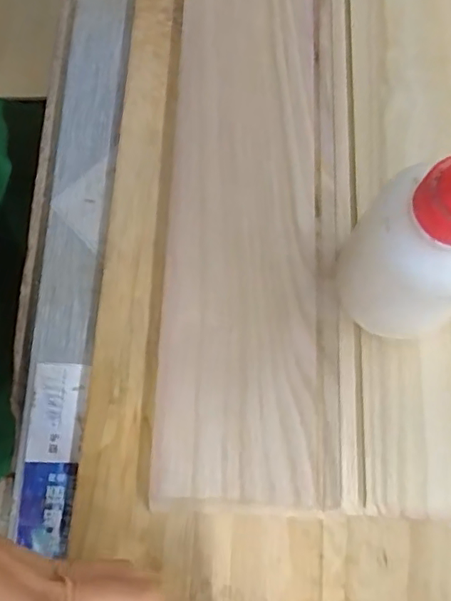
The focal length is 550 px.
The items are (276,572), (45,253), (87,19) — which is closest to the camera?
(276,572)

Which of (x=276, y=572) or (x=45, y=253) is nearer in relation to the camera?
(x=276, y=572)

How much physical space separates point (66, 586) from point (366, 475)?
0.15 meters

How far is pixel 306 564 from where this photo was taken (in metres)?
0.27

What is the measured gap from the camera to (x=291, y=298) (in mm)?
296

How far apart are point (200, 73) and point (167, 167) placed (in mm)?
67

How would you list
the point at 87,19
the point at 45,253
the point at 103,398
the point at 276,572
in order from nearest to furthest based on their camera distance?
the point at 276,572, the point at 103,398, the point at 45,253, the point at 87,19

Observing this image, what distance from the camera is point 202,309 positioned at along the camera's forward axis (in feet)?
0.99

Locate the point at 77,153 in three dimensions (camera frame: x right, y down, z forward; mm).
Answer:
(-95, -95, 347)

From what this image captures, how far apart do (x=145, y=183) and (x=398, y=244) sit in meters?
0.17

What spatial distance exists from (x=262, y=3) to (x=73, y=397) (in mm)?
270

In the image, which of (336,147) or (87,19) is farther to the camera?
(87,19)

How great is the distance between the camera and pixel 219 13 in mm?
347

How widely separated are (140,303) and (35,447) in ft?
0.31

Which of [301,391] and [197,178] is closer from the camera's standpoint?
[301,391]

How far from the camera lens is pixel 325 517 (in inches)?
10.92

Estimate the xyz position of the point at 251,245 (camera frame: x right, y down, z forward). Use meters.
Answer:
(0.015, -0.032, 0.308)

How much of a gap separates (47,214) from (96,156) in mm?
48

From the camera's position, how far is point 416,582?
0.27 m

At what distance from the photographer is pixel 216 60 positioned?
34.1cm

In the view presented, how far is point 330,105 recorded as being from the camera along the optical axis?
0.32 m

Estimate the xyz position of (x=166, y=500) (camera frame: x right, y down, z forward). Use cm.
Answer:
(-2.9, 9.8, 27.5)

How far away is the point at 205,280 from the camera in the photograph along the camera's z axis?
30.8 cm
